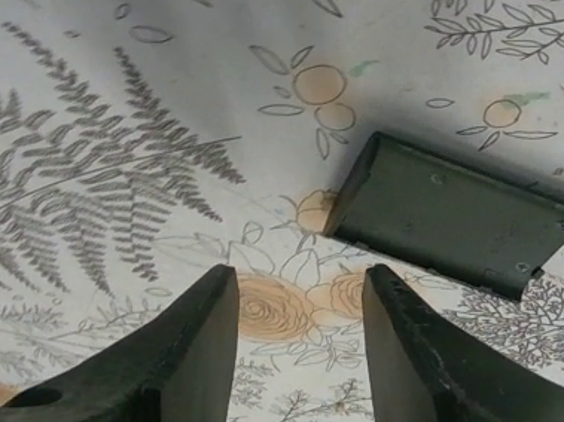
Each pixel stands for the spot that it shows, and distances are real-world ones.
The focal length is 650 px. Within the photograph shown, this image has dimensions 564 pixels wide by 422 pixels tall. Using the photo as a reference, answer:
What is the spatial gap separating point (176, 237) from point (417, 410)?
0.136 meters

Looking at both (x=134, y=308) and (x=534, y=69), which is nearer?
(x=534, y=69)

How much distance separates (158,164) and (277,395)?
0.425 ft

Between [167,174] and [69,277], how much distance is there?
7.4cm

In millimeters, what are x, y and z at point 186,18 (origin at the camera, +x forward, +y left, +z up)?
(146, 22, 44)

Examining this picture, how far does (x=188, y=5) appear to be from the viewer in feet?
0.471

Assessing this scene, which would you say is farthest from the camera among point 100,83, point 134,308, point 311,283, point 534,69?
point 134,308

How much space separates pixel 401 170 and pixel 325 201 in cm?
2.7

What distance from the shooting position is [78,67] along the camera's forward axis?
0.534 feet

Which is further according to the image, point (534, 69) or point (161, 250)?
point (161, 250)

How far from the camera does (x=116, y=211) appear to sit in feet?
0.660

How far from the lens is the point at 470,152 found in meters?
0.158

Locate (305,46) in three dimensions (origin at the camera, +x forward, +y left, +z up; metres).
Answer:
(0.146, -0.005, 0.037)

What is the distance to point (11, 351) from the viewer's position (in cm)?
28.7

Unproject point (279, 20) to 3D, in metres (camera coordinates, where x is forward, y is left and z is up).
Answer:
(0.142, 0.001, 0.042)

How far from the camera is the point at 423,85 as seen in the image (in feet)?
0.480

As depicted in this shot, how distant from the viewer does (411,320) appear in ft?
0.344

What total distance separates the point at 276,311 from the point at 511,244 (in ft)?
0.282

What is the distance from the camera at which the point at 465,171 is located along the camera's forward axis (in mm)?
157

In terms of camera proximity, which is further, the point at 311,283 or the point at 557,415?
the point at 311,283

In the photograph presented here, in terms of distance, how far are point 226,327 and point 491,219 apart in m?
0.080

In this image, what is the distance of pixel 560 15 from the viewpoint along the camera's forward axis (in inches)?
5.04

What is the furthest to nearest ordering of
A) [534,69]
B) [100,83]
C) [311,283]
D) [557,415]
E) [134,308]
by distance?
[134,308] → [311,283] → [100,83] → [534,69] → [557,415]
